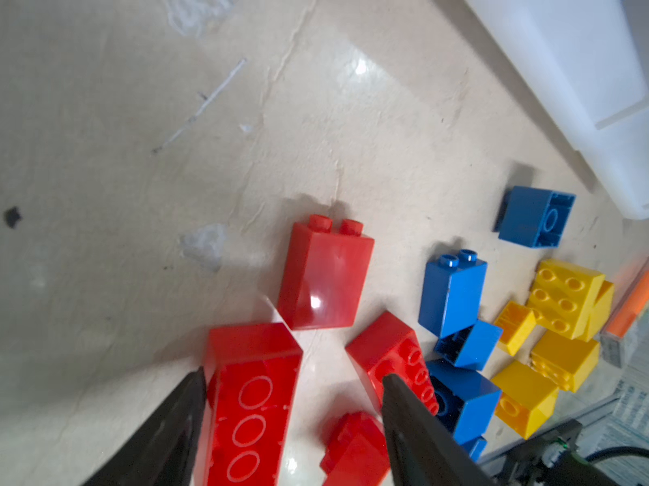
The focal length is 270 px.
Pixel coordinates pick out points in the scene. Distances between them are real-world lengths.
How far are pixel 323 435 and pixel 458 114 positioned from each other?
181 mm

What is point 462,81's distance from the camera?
14.1 centimetres

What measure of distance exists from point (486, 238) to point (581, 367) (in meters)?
0.168

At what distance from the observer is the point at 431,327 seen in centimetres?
17.3

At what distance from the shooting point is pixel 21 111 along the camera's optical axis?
0.061m

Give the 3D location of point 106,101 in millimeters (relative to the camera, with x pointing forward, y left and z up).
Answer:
(70, 62, 38)

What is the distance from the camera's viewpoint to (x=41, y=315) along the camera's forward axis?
7.5cm

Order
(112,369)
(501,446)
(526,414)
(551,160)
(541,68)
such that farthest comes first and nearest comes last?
(501,446), (526,414), (551,160), (541,68), (112,369)

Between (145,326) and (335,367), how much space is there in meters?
0.098

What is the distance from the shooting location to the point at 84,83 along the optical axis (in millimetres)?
67

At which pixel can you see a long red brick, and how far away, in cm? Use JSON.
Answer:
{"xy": [251, 404], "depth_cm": 9.6}

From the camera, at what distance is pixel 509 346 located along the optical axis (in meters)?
0.222

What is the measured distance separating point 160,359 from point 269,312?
0.148ft

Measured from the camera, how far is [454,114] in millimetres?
145

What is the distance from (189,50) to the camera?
0.255 feet

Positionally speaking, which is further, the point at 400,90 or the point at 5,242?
the point at 400,90

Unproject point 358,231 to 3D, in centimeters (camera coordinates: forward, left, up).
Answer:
(11.7, -1.3, 0.5)

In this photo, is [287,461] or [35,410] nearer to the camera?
[35,410]
